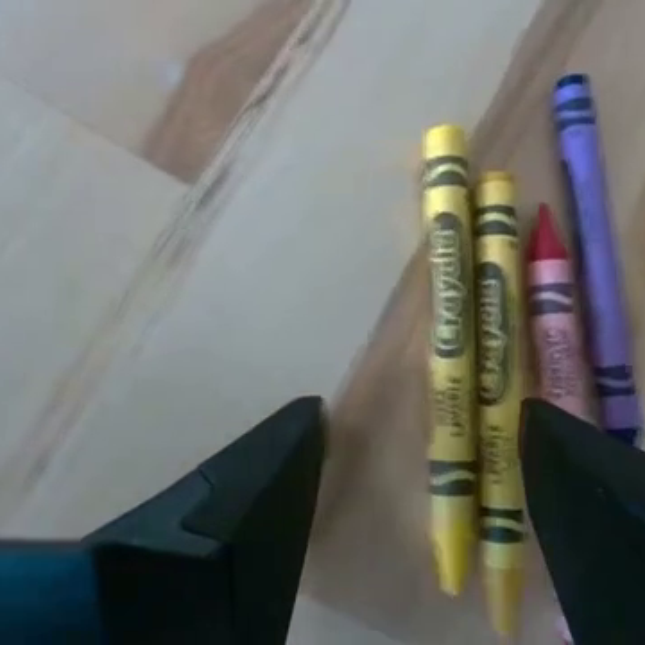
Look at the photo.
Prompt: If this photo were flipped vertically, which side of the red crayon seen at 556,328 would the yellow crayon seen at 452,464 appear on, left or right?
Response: left

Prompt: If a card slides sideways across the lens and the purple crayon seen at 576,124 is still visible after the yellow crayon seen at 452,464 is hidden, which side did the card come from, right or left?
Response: left

